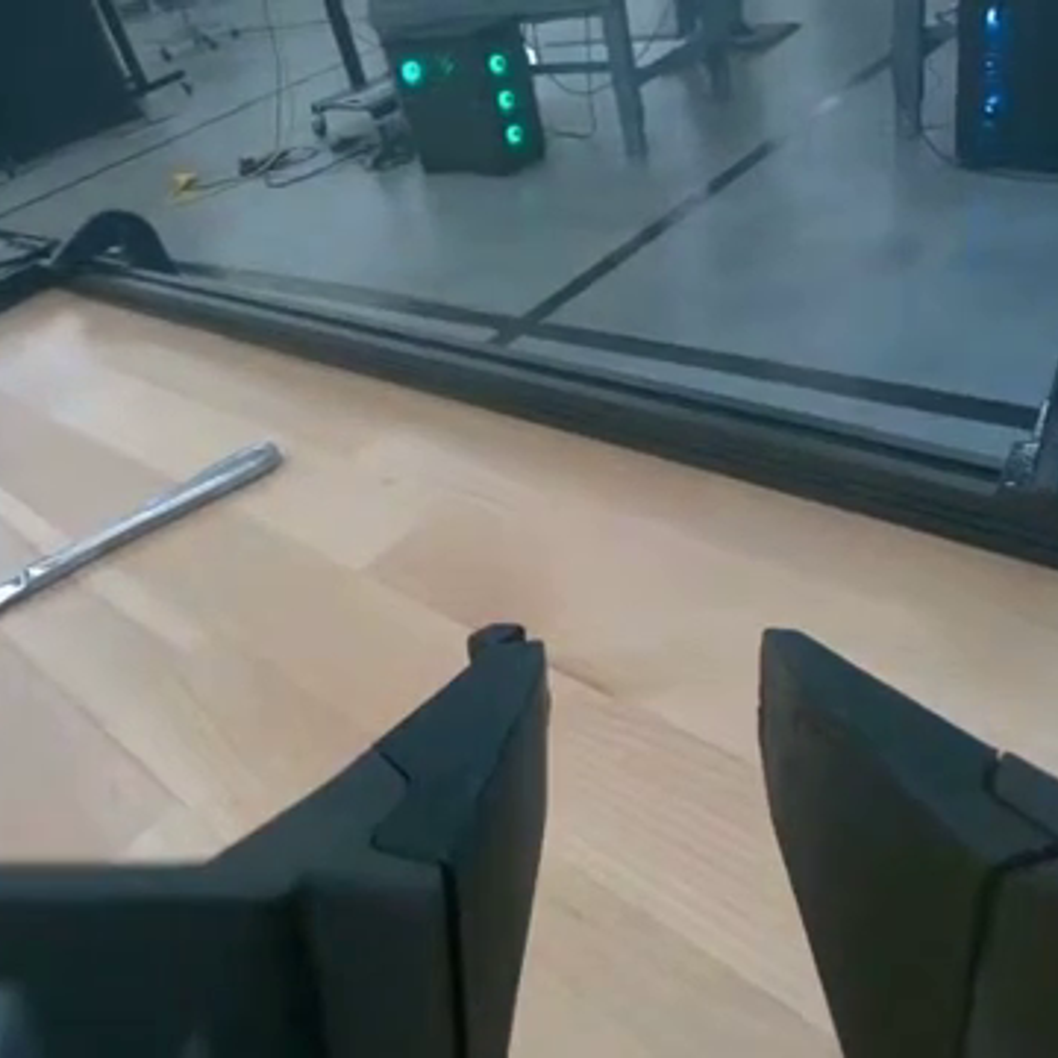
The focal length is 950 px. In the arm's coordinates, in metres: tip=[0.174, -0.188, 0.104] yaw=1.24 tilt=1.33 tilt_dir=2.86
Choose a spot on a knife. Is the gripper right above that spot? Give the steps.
Knife: pixel (16, 589)
Where the gripper would land: below the image
Error right in the image ≈ -0.261 m
Error up in the image ≈ 0.220 m
Image right, in the arm's axes = (cos(yaw), sin(yaw)) = (cos(1.24), sin(1.24)) = (0.325, 0.946)
Image up, in the arm's axes = (-sin(yaw), cos(yaw)) = (-0.946, 0.325)
Move = error right · image right + error up · image up = -0.261 · (0.325, 0.946) + 0.220 · (-0.946, 0.325) = (-0.293, -0.175) m
Goal = tip + move = (0.174, -0.188) + (-0.293, -0.175) = (-0.119, -0.363) m
Distance to move = √((-0.293)² + (-0.175)²) = 0.341 m
Lined up (within 0.02 m)? 0.341 ≥ 0.02, so no
